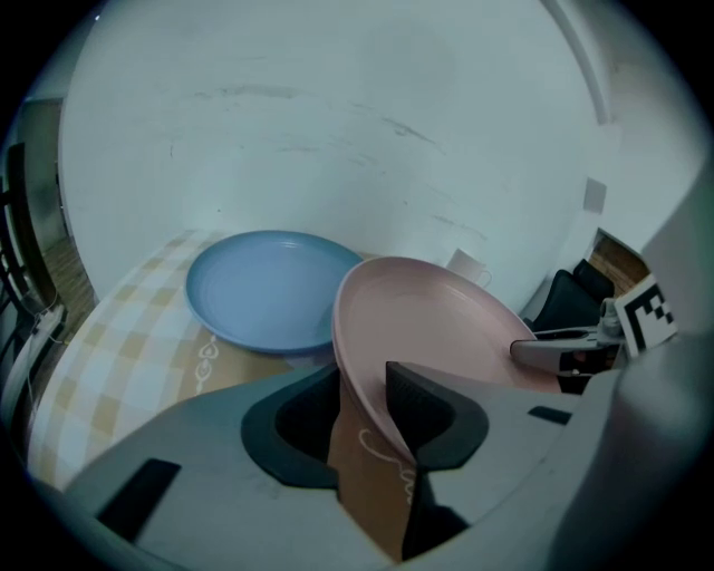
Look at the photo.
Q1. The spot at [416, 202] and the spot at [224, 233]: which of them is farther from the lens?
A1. the spot at [416, 202]

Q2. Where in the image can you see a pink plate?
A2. [446, 323]

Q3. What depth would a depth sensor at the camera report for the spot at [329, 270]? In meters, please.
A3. around 0.272 meters

